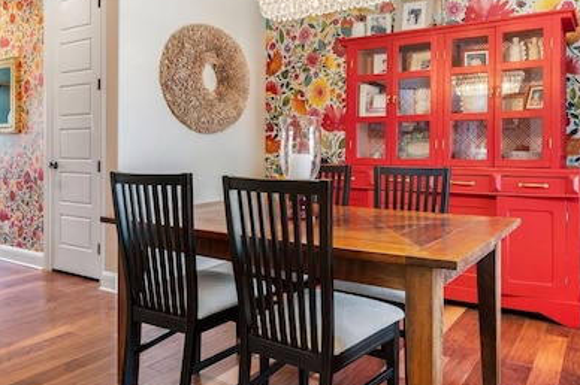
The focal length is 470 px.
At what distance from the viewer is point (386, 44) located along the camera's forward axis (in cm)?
339

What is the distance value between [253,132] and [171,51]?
3.76 feet

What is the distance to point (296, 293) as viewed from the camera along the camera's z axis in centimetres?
145

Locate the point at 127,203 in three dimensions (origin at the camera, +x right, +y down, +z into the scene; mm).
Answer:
(-596, 35, 1875)

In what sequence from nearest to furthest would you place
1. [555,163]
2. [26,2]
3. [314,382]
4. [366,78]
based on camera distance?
[314,382]
[555,163]
[366,78]
[26,2]

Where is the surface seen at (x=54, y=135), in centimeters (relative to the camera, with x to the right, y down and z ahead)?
(-195, -50, 422)

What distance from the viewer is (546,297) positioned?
107 inches

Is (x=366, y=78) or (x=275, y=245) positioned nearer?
(x=275, y=245)

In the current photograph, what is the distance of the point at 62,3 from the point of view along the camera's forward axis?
13.3 feet

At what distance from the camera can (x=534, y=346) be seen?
2.43 meters

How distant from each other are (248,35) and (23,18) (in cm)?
203

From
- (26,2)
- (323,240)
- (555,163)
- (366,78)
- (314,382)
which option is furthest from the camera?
(26,2)

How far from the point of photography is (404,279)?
1.39 meters

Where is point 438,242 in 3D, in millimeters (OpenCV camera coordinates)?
(479, 159, 1484)

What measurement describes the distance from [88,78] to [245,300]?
2991 mm

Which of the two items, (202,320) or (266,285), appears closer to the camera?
(266,285)

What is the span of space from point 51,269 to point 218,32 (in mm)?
2476

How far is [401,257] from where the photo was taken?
132 centimetres

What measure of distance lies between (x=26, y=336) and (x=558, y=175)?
314 centimetres

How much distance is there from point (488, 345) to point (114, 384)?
1625mm

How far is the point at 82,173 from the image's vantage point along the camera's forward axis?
13.2ft

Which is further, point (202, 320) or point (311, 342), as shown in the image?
point (202, 320)

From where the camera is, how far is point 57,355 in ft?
8.48
